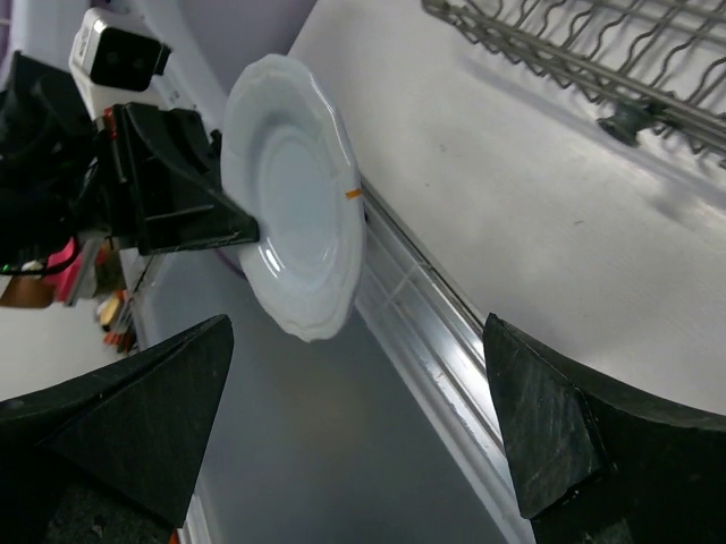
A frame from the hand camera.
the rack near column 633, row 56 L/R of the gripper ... right
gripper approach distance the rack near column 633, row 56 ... 26.2 cm
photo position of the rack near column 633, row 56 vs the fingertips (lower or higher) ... higher
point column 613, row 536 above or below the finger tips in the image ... below
